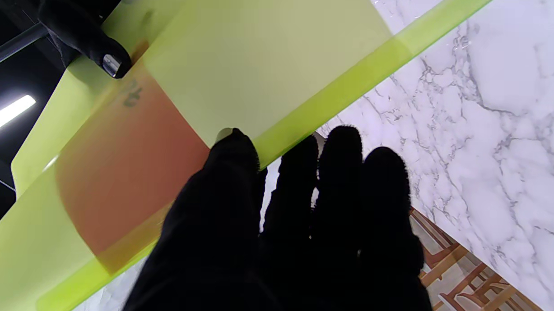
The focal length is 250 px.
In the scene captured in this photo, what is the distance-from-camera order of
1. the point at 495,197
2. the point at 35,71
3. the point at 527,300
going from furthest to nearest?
1. the point at 35,71
2. the point at 527,300
3. the point at 495,197

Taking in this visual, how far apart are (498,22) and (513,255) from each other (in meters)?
0.27

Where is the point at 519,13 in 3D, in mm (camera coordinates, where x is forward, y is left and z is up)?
(177, -167, 98)

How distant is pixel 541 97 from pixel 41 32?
1.25 meters

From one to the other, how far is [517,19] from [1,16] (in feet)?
19.14

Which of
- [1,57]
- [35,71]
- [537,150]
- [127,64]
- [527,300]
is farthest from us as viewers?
[35,71]

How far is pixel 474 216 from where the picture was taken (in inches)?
12.81

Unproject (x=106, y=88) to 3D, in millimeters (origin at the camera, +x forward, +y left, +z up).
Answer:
(179, 126, 50)

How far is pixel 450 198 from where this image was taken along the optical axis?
0.35m

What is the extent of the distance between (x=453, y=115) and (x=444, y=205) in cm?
16.3

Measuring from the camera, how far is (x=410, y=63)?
288 millimetres

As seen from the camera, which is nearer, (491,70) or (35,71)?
(491,70)

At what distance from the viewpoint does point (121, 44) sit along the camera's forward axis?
19.4 centimetres

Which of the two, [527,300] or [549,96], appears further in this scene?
[527,300]

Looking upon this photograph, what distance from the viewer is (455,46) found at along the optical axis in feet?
0.76

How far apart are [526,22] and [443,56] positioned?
0.234 ft

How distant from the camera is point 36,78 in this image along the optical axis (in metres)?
3.57

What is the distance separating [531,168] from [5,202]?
3.82 metres

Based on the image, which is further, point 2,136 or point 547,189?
point 2,136

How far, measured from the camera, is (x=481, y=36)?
20.6cm

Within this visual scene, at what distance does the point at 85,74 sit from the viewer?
0.619 feet

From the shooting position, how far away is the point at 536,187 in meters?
0.23

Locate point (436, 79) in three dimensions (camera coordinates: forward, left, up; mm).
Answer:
(267, -167, 79)
